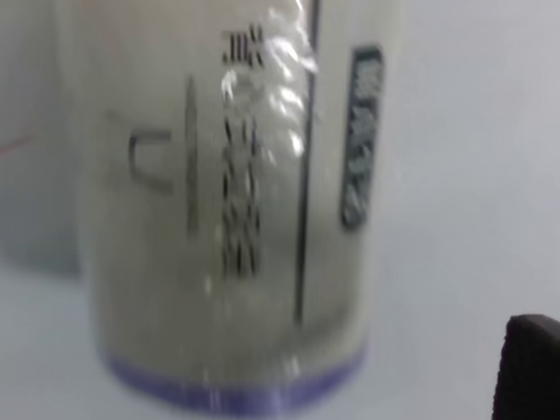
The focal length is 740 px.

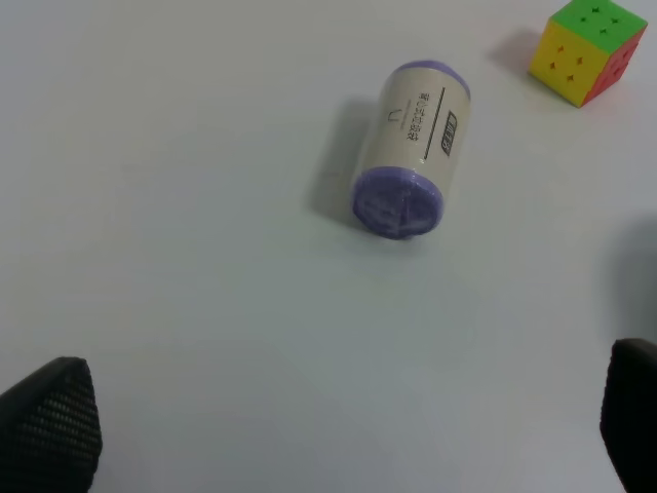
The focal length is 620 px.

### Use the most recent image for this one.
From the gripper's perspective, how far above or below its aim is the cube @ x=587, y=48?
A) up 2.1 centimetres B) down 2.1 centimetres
A

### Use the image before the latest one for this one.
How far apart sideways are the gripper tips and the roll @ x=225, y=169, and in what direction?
Right 0.6 centimetres

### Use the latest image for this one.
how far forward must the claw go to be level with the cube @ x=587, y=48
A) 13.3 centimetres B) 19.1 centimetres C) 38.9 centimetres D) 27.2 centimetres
C

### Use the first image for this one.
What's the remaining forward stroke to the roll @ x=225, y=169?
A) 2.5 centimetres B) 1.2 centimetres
A

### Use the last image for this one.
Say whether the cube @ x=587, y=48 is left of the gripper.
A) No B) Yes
A

